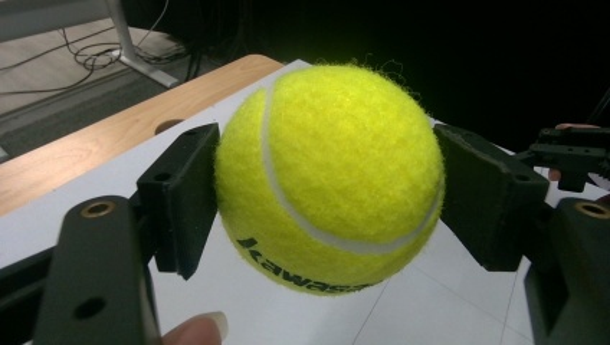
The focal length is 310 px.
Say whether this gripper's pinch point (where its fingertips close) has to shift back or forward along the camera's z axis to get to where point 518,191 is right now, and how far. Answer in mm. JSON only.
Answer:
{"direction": "back", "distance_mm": 32}

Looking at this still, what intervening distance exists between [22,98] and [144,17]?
72.6cm

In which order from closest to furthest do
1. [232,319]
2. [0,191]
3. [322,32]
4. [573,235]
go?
[573,235]
[232,319]
[0,191]
[322,32]

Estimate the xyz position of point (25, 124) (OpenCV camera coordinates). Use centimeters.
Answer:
(-122.6, -21.3, 135.8)

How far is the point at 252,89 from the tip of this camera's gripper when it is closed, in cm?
38.3

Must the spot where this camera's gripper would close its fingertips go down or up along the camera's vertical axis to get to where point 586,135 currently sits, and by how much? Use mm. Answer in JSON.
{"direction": "up", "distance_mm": 27}

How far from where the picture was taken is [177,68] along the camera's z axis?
1832 mm

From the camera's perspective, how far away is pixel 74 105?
148.9 cm

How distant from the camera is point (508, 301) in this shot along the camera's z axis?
0.875ft

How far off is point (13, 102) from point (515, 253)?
2001mm

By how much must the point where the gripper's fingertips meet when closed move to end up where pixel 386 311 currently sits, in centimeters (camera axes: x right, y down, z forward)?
(6.0, 11.6, 14.1)

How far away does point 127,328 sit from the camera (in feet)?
0.15

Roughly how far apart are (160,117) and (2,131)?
1393mm

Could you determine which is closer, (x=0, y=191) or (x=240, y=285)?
(x=240, y=285)

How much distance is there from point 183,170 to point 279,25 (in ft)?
4.94

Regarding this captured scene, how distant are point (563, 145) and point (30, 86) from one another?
2.09 m

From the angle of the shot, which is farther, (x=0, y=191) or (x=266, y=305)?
(x=0, y=191)

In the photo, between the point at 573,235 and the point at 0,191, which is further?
the point at 0,191

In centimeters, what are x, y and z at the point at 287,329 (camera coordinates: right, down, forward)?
(-1.3, 11.7, 23.1)

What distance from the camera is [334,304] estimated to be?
0.815 ft

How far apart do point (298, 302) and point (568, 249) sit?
0.21 meters

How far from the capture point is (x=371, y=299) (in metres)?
0.26

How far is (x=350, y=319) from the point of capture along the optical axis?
24.1cm

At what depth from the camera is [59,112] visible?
1.44 m

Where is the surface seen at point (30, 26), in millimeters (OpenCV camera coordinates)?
(-1184, -632, 1342)

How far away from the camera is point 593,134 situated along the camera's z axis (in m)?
0.26

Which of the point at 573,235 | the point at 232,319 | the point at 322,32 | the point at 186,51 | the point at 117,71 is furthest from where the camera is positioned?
the point at 186,51
